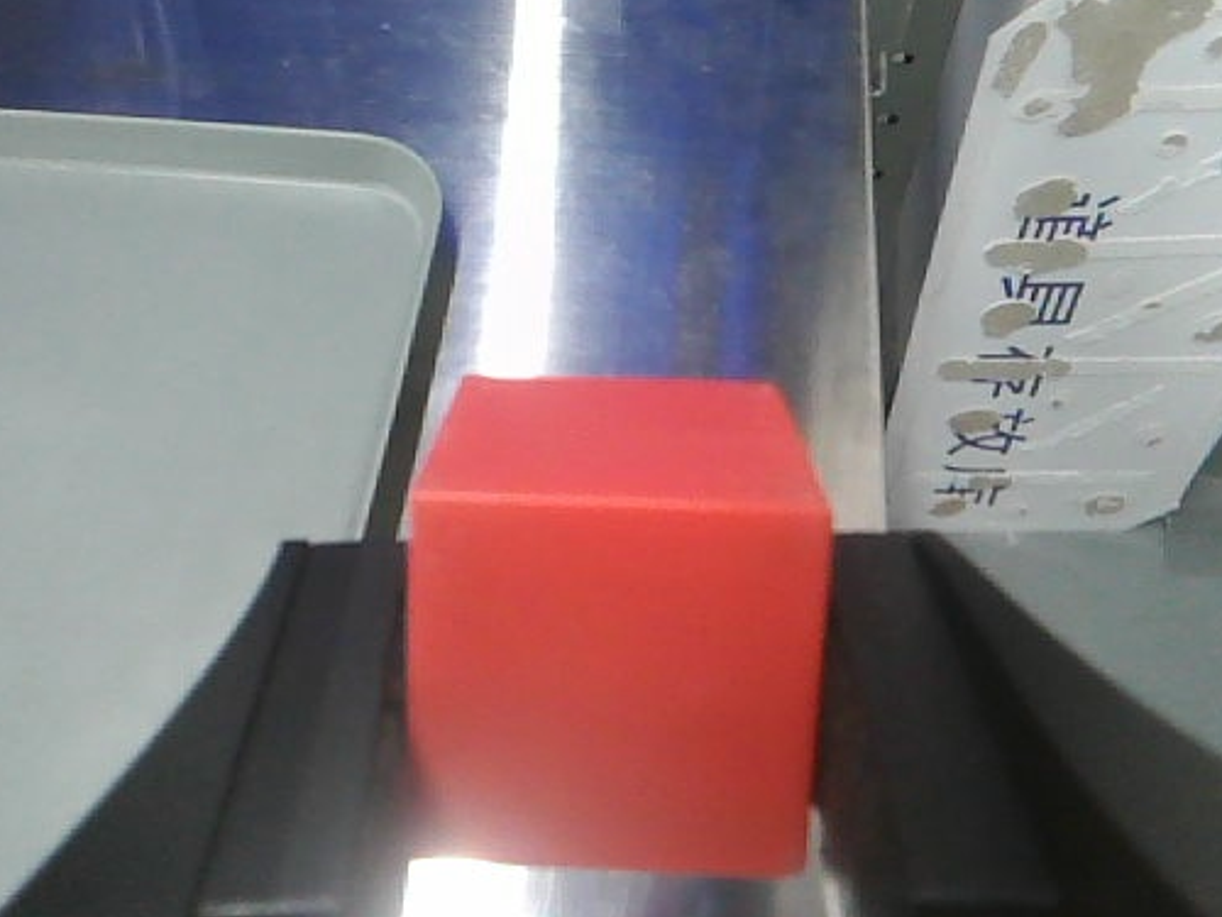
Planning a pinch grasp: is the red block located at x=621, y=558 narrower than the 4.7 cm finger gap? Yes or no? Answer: yes
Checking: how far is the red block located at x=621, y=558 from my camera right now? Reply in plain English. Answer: The range from the camera to the red block located at x=621, y=558 is 9.4 cm.
